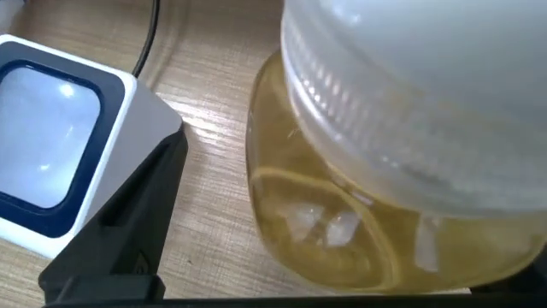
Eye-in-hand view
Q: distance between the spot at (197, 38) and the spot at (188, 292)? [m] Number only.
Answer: 0.180
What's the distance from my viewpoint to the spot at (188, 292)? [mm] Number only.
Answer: 163
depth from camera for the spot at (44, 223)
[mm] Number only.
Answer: 142
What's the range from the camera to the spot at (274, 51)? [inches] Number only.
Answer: 8.3
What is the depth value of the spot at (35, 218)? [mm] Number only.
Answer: 143
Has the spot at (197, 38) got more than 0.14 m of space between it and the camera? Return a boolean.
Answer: true
